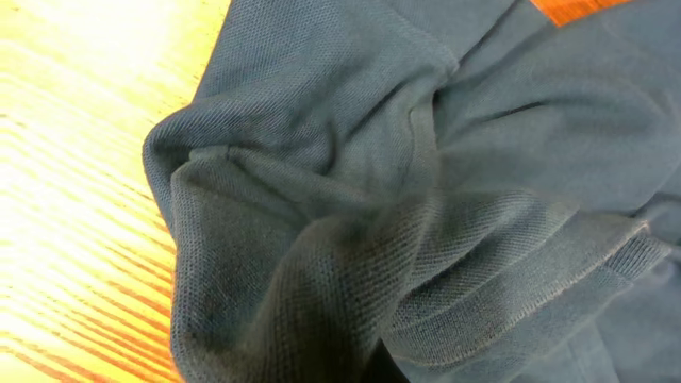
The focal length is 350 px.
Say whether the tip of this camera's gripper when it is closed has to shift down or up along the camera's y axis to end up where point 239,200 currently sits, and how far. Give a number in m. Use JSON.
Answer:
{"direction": "up", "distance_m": 0.030}

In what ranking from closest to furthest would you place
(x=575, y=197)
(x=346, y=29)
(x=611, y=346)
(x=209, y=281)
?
(x=209, y=281) → (x=346, y=29) → (x=575, y=197) → (x=611, y=346)

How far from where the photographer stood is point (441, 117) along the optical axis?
0.612 ft

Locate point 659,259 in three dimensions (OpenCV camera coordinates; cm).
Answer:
(20.3, 4.3, 21.8)

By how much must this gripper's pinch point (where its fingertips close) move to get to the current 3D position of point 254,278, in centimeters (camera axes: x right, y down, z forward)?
(-2.6, -0.7, 1.3)

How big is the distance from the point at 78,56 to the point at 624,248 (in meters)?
0.314

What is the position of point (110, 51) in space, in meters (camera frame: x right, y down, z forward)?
(-0.107, -0.065, 0.158)

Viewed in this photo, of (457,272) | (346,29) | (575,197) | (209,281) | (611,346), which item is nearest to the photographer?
(209,281)

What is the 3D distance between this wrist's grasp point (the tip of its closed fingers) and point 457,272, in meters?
0.069

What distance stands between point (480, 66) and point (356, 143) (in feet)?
0.265

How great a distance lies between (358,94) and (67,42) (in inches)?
5.30

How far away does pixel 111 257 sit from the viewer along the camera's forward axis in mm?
174

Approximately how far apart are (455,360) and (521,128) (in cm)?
12.4

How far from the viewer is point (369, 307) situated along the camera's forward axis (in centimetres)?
7.9

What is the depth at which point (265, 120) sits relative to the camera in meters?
0.161

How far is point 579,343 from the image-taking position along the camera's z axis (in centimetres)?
21.8

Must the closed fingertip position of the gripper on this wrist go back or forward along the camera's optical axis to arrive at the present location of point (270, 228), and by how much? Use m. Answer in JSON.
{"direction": "forward", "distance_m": 0.044}

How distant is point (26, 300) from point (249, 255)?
13.9 cm

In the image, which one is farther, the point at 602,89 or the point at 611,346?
the point at 611,346

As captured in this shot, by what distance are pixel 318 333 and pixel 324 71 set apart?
0.420ft

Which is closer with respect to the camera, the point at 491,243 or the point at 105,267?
the point at 491,243

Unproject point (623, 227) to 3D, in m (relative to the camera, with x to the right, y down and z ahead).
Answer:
(0.170, 0.021, 0.206)

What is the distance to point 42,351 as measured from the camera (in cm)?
17.5

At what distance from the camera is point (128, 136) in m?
0.166

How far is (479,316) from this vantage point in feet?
0.551

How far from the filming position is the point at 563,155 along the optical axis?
0.619ft
